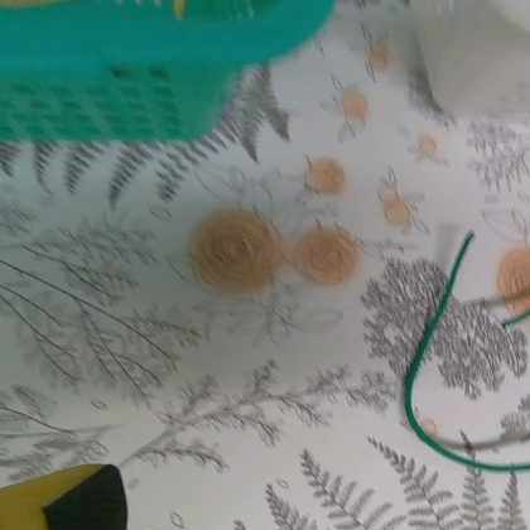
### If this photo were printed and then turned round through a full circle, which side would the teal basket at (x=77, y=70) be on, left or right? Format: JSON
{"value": "left"}

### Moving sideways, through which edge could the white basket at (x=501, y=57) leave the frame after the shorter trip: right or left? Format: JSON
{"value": "right"}

